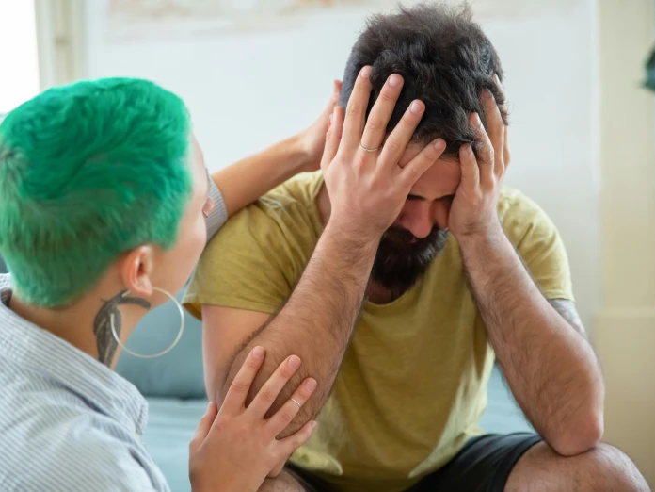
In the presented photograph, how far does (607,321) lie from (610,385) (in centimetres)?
19

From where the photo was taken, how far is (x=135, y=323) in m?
0.99

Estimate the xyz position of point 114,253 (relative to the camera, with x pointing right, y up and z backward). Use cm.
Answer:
(-24, -1, -88)

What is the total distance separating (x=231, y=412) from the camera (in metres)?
1.11

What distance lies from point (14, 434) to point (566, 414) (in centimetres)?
86

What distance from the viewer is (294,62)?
2458 mm

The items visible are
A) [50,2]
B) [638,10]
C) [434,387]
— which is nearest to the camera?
[434,387]

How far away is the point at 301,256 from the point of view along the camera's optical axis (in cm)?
142

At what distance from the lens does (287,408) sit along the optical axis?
1129 millimetres

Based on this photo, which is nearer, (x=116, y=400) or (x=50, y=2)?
(x=116, y=400)

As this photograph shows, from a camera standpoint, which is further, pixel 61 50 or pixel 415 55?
pixel 61 50

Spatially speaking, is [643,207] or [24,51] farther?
[24,51]

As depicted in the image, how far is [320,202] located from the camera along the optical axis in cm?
147

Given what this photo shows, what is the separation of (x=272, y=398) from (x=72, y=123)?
19.7 inches

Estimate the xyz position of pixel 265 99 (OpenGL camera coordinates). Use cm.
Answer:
(-20, 48, -249)

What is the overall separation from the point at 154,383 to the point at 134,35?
1198 mm

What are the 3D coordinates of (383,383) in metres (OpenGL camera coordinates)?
(0.10, -0.26, -1.43)

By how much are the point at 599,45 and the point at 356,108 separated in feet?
4.10

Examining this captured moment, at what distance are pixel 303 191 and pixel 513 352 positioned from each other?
0.50 m

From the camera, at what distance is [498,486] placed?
1.30 meters

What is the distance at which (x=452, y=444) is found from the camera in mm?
1474

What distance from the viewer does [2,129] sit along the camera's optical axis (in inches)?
33.3

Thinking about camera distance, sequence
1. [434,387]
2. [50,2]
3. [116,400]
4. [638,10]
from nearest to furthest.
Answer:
[116,400] → [434,387] → [638,10] → [50,2]
